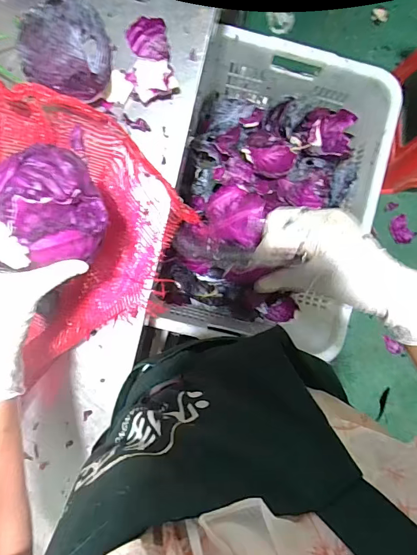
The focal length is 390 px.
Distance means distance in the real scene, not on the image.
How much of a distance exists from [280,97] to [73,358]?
0.70 m

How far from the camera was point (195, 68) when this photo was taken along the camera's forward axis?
542mm

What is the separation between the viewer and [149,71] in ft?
1.75

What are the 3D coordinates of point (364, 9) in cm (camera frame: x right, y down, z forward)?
(48.4, -83.1, 121.5)

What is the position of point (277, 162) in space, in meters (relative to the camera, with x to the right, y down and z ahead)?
(0.147, -0.244, 0.831)

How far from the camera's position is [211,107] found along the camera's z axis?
37.09 inches

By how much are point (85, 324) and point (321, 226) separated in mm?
351

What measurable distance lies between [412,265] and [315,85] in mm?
695

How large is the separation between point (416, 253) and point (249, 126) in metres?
0.68

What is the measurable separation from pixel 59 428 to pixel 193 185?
0.59 metres

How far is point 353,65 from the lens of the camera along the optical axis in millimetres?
750

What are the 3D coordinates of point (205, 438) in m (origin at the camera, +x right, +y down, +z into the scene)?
(-0.002, 0.119, 0.290)

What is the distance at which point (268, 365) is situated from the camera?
313 millimetres

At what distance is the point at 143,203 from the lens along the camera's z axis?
54.1 cm

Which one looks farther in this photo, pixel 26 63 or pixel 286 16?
pixel 286 16

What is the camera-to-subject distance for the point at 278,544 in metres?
0.19

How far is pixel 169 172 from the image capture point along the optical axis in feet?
1.79

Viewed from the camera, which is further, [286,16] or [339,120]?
[286,16]

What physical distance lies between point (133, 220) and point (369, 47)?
1.19m

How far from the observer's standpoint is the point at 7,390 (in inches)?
13.89

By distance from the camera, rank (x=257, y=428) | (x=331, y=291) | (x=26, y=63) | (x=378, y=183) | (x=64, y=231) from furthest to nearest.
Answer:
1. (x=378, y=183)
2. (x=26, y=63)
3. (x=64, y=231)
4. (x=331, y=291)
5. (x=257, y=428)

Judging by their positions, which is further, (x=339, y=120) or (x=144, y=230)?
(x=339, y=120)

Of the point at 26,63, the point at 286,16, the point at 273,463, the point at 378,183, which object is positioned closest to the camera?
the point at 273,463
